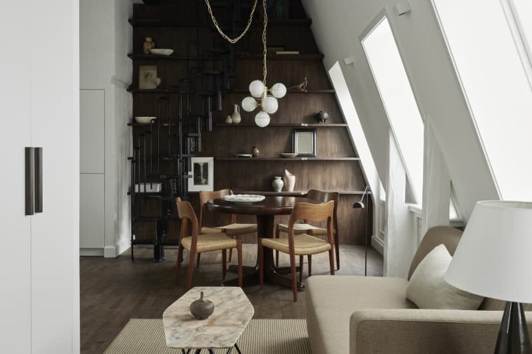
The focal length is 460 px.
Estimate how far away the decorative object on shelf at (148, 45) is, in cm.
643.4
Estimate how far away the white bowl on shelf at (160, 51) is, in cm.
637.1
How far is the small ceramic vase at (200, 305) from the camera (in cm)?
217.0
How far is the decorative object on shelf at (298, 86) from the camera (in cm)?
656.2
